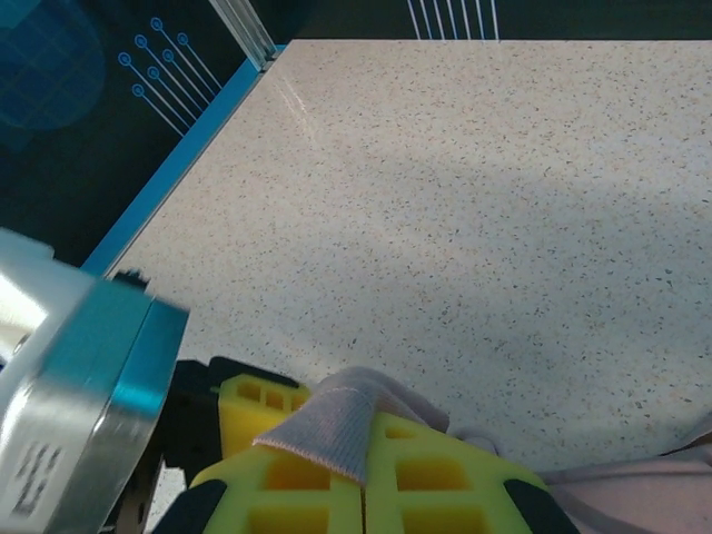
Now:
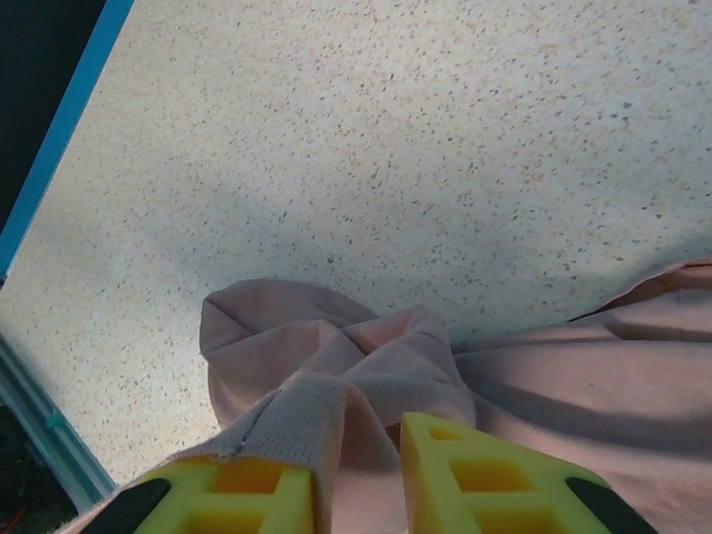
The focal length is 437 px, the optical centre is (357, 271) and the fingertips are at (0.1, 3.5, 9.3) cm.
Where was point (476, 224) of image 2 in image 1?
[548, 361]
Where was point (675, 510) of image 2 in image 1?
out of view
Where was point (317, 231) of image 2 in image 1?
[389, 359]
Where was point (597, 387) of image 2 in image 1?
[710, 522]
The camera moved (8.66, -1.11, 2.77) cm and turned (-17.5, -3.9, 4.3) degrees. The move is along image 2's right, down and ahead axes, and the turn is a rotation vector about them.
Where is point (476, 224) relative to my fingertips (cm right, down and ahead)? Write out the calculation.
In image 1: (548, 361)
Lens distortion: small
Corrected for the turn = (548, 361) rotated by (17.5, 3.9, -4.3) degrees = (584, 211)
Shift in x = 584 - 476 = 108 px
Pixels from centre = 584 - 357 = 227 px
Depth = (focal length * move right - pixels from centre * move ahead) / shift = (437 * 8.66 - 227 * 2.77) / 108 = (3784.42 - 628.79) / 108 = 3155.63 / 108 = 29.2 cm
Right of the camera = (x - centre x) * depth / focal length = (476 - 357) * 29.2 / 437 = 8.0 cm
Down from the camera = (y - centre y) * depth / focal length = (224 - 271) * 29.2 / 437 = -3.1 cm
From the fingertips = (right, down, depth) - fingertips = (8.0, -3.1, 29.2) - (0.1, 3.5, 9.3) = (7.9, -6.6, 19.9) cm
Between the fingers? no
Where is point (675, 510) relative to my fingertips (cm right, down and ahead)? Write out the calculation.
In image 1: out of view, so can't triangulate
Depth by eye ≈ 18.7 cm
Right of the camera ≈ 13.8 cm
Down from the camera ≈ 10.3 cm
From the fingertips = (right, down, depth) - fingertips = (13.8, 10.3, 18.7) - (0.1, 3.5, 9.3) = (13.7, 6.8, 9.4) cm
Between the fingers? no
